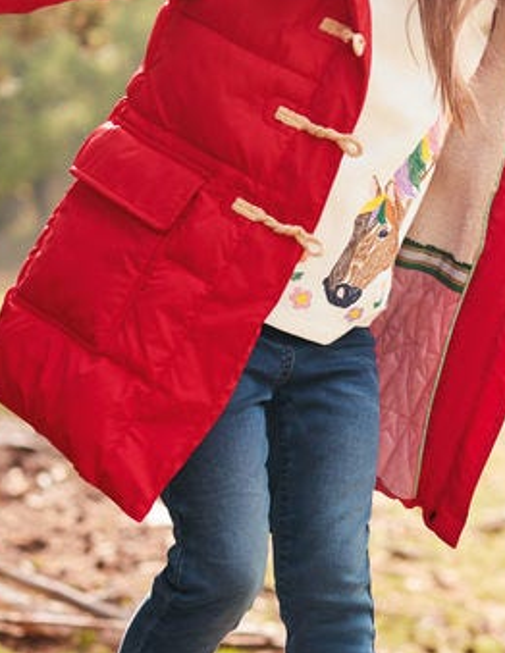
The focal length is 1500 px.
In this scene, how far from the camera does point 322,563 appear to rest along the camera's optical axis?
7.46ft

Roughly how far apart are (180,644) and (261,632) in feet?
6.47

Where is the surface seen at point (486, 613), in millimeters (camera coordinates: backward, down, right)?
(-5013, 962, 785)

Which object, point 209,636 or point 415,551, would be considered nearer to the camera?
point 209,636

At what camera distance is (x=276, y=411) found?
2370 millimetres

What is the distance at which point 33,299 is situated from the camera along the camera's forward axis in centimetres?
227

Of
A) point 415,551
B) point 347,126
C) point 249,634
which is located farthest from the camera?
point 415,551

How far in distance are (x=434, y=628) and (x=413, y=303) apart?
7.77ft

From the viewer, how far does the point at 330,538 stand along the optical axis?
7.49ft

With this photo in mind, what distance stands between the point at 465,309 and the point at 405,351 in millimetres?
128

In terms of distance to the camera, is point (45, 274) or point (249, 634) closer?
point (45, 274)

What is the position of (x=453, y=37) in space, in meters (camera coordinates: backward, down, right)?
(-2.27, -0.44, 0.31)

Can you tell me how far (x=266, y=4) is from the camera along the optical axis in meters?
2.19

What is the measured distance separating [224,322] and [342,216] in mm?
289

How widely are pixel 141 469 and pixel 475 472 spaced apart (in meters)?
0.65

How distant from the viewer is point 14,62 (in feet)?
98.9

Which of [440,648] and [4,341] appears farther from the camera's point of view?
[440,648]

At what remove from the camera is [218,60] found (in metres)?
2.19

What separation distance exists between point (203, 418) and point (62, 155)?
3010cm

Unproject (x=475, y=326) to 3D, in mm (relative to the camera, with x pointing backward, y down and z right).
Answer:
(-2550, 0, 379)

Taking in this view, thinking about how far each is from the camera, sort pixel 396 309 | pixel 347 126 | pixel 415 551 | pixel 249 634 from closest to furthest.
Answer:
pixel 347 126, pixel 396 309, pixel 249 634, pixel 415 551

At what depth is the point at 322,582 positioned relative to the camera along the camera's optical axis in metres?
2.28

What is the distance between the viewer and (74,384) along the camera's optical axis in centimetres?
220
